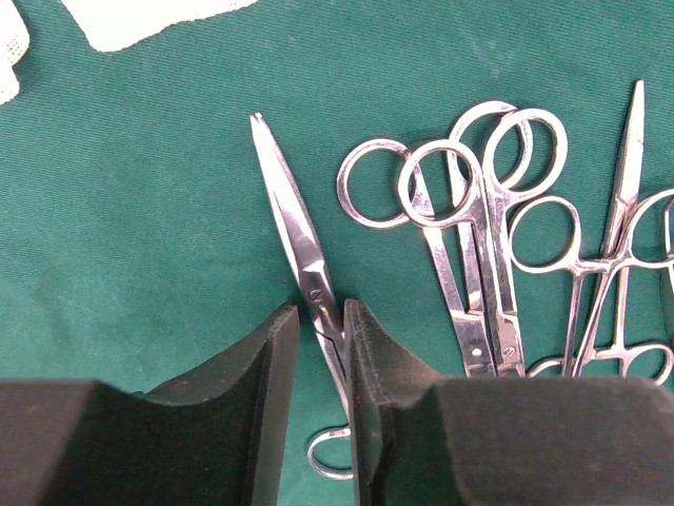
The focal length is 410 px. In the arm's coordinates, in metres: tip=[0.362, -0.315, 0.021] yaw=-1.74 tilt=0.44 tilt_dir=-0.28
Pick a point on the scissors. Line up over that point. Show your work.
Scissors: pixel (305, 255)
Spot straight below the gripper: (320, 309)
Error right in the picture ≈ -0.005 m
Error up in the picture ≈ 0.023 m
Picture right, in the arm's axes = (cos(yaw), sin(yaw)) = (cos(-1.74), sin(-1.74)) = (-0.168, -0.986)
Picture up, in the arm's axes = (-sin(yaw), cos(yaw)) = (0.986, -0.168)
Move = error right × picture right + error up × picture up = -0.005 × (-0.168, -0.986) + 0.023 × (0.986, -0.168) = (0.024, 0.001) m
Goal = tip + move = (0.362, -0.315) + (0.024, 0.001) = (0.386, -0.314) m
Length of the move = √(0.024² + 0.001²) = 0.024 m
Lined up already (within 0.02 m)? 0.024 ≥ 0.02, so no
